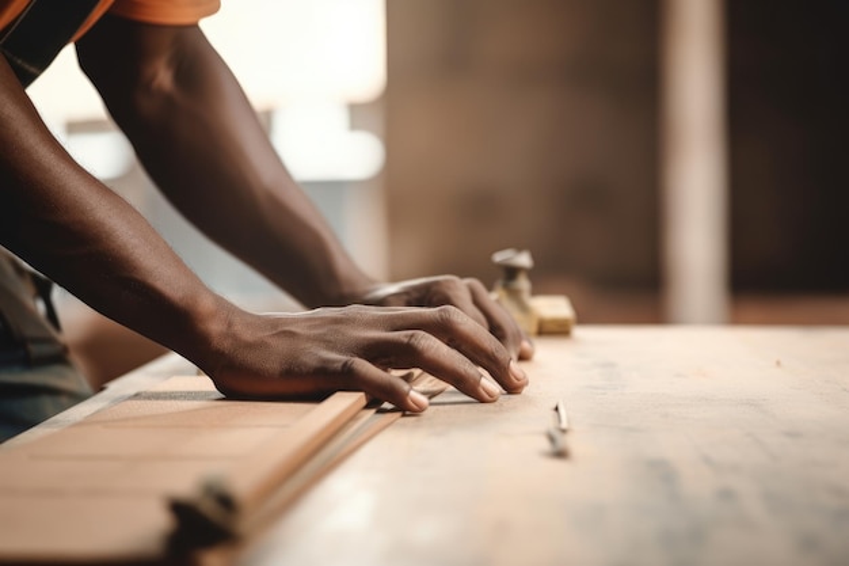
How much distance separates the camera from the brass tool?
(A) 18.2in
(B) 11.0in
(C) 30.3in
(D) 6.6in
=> (C) 30.3in
